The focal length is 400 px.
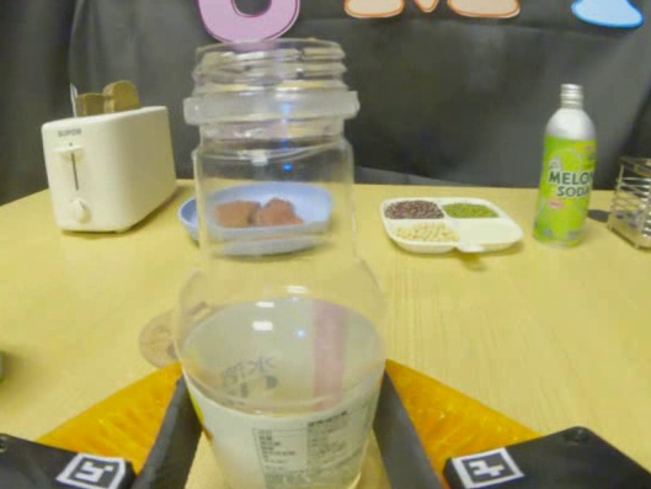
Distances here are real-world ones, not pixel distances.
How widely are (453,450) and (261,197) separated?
0.09 metres

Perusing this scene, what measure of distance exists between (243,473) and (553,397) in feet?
0.63

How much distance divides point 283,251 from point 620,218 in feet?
1.69

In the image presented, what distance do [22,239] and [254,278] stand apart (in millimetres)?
546

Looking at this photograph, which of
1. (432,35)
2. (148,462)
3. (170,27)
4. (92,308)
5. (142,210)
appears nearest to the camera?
(148,462)

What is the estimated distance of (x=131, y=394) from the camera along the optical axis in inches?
4.39

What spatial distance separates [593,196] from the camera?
2.026 feet

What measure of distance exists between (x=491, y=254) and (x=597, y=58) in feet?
1.95

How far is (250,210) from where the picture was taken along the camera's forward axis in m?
0.09

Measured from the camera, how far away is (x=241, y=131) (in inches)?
3.30

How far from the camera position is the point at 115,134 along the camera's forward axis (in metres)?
0.44

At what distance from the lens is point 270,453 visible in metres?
0.10

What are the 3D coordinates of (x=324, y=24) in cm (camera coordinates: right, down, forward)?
(0.7, -51.9, 71.9)

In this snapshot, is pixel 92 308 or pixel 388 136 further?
pixel 388 136

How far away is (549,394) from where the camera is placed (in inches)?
8.19

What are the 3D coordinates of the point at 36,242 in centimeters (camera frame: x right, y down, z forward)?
(-39.4, 0.7, 45.3)

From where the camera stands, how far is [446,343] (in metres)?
0.27

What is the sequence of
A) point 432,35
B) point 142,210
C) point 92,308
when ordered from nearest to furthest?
point 92,308 < point 142,210 < point 432,35

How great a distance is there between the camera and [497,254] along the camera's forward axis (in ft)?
1.33

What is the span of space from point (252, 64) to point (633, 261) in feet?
1.57

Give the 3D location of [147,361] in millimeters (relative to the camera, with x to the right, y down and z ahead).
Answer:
(-119, 95, 248)

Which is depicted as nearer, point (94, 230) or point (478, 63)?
point (94, 230)

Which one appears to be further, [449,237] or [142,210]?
[142,210]
